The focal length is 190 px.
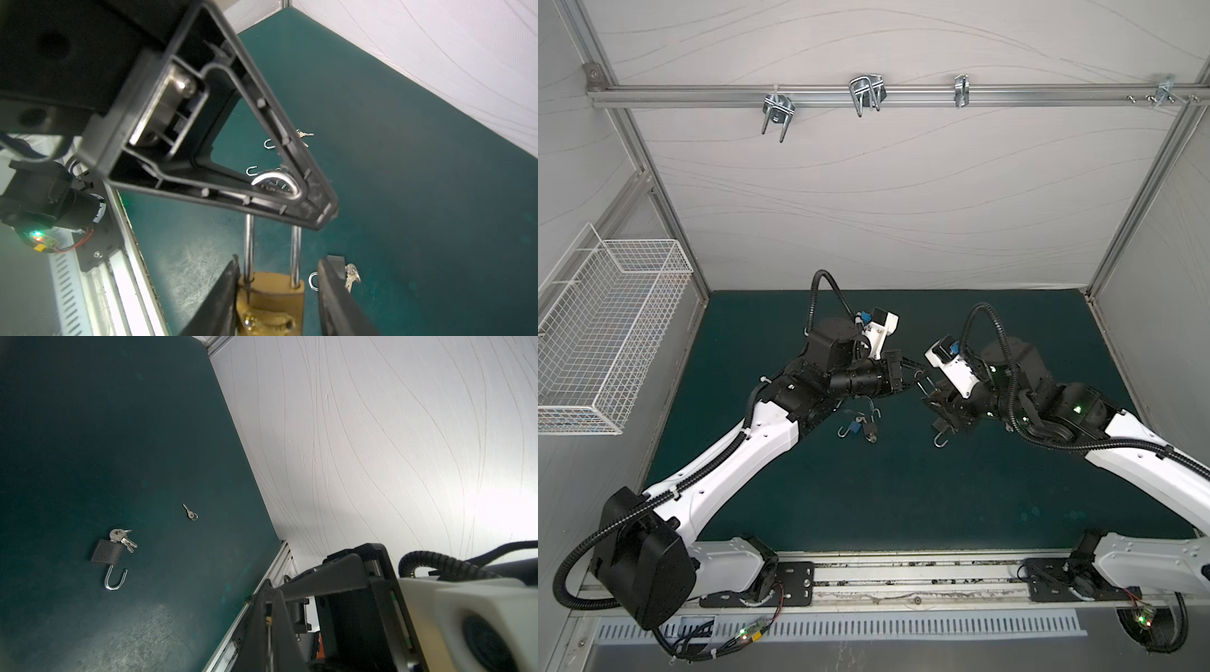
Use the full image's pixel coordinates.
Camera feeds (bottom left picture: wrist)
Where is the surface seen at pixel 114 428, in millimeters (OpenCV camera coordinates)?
(-260, -110, 324)

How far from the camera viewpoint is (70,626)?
227mm

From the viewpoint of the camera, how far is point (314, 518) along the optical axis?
2.275 feet

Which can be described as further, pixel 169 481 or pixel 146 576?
pixel 169 481

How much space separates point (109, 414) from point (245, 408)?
44.6 cm

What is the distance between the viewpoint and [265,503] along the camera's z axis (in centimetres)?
75.9

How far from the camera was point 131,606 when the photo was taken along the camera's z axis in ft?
0.93

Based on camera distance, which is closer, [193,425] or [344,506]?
[193,425]

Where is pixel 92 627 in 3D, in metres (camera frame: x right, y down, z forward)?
(-0.222, 0.157, 0.242)

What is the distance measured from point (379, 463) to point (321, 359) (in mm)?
334

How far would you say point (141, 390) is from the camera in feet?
1.27

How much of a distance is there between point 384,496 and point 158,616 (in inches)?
25.06

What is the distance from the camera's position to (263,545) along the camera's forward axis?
620 millimetres

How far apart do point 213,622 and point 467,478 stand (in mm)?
709

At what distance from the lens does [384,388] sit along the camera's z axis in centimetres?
51.5

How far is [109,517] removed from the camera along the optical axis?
287 millimetres

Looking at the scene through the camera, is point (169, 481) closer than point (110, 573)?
No
